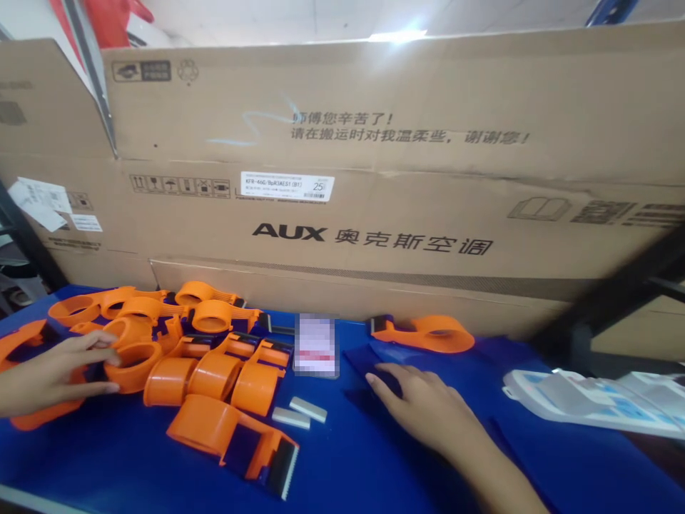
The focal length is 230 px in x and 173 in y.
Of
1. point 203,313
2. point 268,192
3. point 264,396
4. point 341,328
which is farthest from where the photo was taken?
point 341,328

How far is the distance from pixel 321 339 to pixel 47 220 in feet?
2.27

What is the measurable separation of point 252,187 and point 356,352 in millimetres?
432

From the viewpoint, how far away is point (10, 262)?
2.113ft

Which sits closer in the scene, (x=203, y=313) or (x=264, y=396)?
(x=264, y=396)

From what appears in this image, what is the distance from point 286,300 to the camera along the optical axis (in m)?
0.52

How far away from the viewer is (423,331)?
518 millimetres

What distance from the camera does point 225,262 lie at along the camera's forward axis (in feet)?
1.39

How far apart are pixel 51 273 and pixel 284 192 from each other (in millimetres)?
702

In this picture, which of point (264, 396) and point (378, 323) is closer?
point (264, 396)

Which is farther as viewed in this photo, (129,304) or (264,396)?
(129,304)

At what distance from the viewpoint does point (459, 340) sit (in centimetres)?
52.0

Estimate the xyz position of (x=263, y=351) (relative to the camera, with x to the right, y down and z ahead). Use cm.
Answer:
(-13.6, 22.2, 38.8)

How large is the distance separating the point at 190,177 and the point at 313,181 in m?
0.20

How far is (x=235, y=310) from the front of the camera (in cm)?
43.9

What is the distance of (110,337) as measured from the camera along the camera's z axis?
26.5cm

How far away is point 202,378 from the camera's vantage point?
27.7cm

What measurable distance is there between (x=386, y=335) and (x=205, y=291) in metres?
0.39

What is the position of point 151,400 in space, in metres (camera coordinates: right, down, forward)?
(-0.245, 0.256, 0.245)

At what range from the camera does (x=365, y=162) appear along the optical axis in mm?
353

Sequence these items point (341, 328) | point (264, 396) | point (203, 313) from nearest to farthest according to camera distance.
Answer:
1. point (264, 396)
2. point (203, 313)
3. point (341, 328)

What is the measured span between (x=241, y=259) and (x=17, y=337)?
0.45 meters

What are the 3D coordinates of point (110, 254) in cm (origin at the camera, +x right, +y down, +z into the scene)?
(-52.0, -0.5, 38.5)
